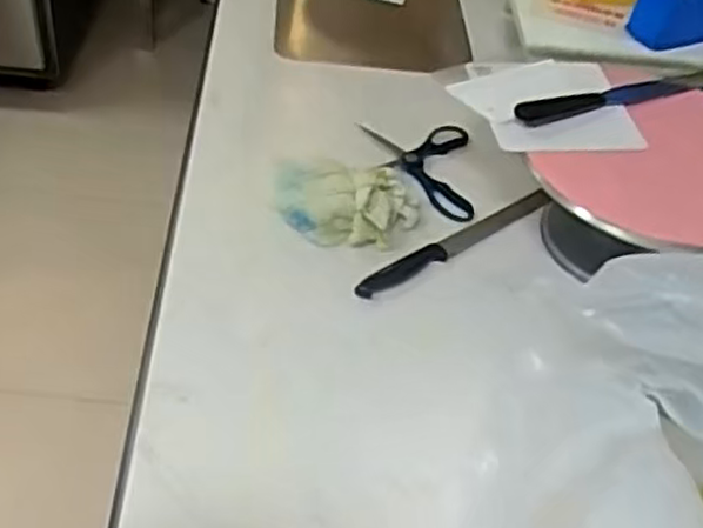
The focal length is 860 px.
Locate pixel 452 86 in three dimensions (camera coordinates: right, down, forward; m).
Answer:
(0.110, -0.196, 0.946)

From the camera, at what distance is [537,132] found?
0.925m

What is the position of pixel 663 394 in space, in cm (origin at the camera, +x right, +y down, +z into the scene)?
(25.0, 10.4, 70.7)

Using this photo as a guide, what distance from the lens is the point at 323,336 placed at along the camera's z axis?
871 millimetres

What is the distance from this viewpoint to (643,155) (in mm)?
995

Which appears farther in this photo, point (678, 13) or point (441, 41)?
point (441, 41)

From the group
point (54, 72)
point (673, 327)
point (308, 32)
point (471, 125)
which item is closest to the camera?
point (673, 327)

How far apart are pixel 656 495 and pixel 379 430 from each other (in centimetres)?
25.4

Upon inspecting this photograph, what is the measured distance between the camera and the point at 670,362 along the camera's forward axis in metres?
0.635

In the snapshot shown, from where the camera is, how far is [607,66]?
1.056 m

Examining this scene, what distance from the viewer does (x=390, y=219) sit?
0.979 m

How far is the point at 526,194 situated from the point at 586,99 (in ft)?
0.544

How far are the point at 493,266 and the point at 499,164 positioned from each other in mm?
200

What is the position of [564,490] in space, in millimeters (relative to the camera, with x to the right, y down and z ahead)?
(164, 175, 679)

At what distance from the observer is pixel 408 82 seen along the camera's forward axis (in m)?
1.182

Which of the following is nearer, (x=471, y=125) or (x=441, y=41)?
(x=471, y=125)

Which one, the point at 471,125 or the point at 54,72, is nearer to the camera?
the point at 471,125

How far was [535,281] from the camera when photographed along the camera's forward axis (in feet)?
3.110

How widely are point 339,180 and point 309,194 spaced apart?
0.041 m

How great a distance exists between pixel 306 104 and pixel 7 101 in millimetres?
1757

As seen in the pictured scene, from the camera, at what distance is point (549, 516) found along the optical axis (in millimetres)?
676

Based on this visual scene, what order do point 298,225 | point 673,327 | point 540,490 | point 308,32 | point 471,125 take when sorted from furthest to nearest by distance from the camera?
point 308,32
point 471,125
point 298,225
point 540,490
point 673,327

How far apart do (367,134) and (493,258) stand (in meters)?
0.253
